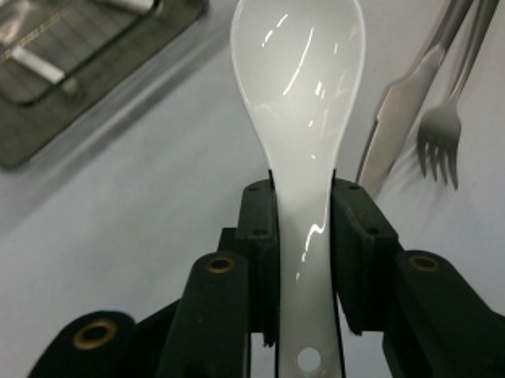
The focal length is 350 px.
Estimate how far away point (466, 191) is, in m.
0.20
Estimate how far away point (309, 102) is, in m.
0.08
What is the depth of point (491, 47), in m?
0.22
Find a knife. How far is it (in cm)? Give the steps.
Pixel: (407, 91)
Endpoints: (397, 81), (426, 95)
Apparent size = √((426 - 397)² + (95 - 81)²) = 32 px
True size ≈ 1.9 cm
Distance = focal length × true size / apparent size = 350 × 1.9 / 32 = 20.8 cm
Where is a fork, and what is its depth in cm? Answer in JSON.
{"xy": [439, 130], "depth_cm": 20.1}
